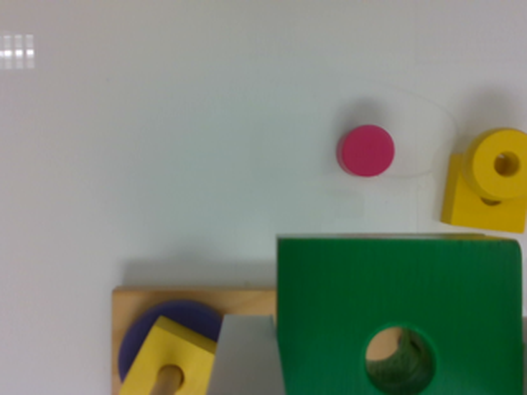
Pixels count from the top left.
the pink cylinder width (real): 36 mm
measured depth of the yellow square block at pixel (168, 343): 306 mm
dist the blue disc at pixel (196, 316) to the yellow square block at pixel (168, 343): 26 mm
